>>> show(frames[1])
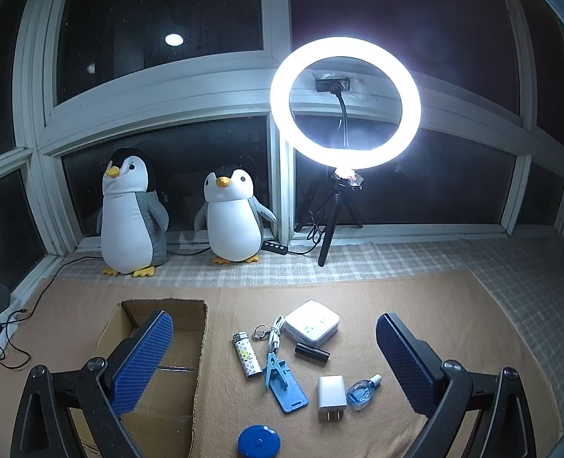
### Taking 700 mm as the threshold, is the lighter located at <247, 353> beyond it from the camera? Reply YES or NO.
NO

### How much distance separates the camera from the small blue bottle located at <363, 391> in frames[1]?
About 258 mm

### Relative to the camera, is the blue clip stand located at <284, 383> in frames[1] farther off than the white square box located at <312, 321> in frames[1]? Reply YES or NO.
NO

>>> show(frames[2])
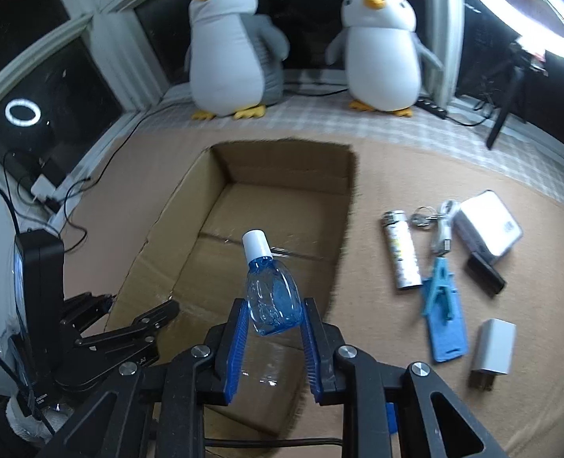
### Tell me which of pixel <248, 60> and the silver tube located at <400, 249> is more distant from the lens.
Pixel <248, 60>

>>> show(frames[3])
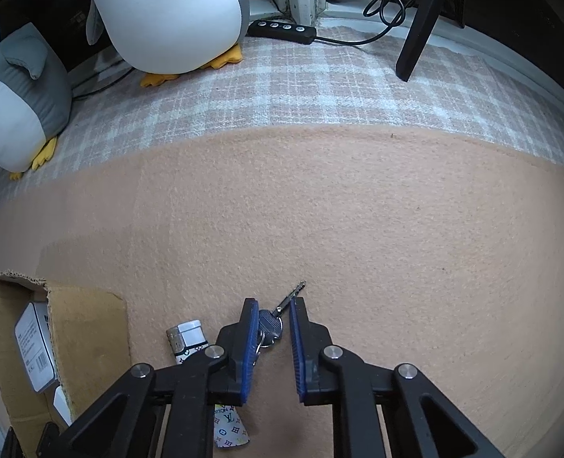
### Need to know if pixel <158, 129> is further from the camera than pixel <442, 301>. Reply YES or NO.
YES

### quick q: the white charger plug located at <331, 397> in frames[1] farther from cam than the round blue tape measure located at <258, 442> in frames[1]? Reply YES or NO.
YES

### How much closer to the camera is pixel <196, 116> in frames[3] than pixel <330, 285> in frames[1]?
303 mm

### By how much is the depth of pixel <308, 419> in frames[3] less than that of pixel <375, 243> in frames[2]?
118 mm

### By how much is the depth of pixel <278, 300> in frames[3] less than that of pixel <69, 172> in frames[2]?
303 mm

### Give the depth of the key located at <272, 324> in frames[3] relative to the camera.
About 118 mm

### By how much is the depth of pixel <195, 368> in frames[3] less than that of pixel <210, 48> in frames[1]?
336 mm

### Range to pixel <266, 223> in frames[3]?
About 137 mm

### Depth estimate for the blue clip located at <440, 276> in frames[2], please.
About 177 mm

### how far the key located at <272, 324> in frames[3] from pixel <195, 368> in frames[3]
About 58 mm

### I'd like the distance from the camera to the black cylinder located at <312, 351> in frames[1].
About 318 mm

